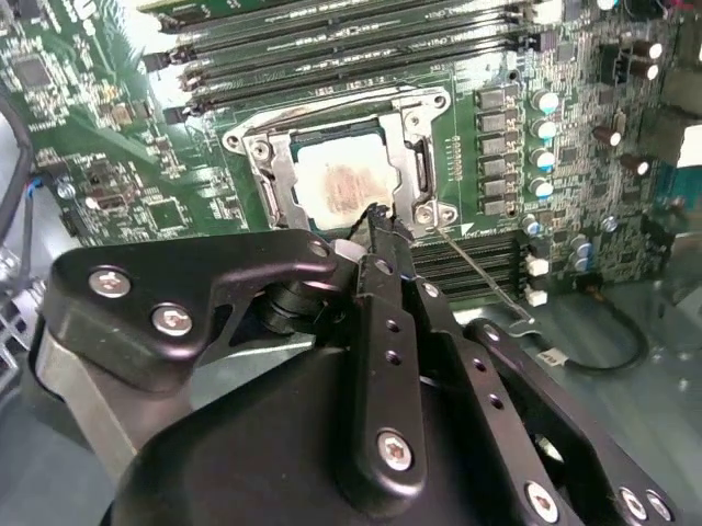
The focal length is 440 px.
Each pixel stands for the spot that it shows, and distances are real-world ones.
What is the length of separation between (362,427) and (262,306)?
5.1cm

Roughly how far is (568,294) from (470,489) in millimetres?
206

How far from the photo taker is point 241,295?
0.093 meters

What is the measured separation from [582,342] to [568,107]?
0.372 feet

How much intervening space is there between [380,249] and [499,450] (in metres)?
0.074

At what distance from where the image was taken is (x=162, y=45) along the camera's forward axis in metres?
0.174

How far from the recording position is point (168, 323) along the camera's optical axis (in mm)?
68

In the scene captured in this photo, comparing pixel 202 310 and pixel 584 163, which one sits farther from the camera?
pixel 584 163

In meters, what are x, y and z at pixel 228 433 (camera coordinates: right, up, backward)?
(-0.017, -0.024, -0.060)

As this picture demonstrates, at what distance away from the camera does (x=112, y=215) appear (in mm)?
217

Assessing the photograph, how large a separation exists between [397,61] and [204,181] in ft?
0.340

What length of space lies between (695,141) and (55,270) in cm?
21.7

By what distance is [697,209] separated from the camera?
7.89 inches

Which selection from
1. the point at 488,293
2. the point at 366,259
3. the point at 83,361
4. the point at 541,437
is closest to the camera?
the point at 83,361

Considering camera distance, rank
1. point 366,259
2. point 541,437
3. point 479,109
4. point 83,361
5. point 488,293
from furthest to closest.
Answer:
point 488,293
point 479,109
point 366,259
point 541,437
point 83,361

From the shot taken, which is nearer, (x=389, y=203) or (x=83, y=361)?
(x=83, y=361)

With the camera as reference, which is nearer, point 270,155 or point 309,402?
point 309,402

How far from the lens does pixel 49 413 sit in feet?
0.249

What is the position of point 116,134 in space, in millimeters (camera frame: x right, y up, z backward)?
(-105, 58, -196)

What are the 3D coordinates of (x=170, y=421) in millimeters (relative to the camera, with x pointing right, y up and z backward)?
(-27, -24, -65)

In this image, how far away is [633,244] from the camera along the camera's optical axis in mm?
230

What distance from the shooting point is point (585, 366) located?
0.203 meters

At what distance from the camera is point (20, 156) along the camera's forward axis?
183 millimetres
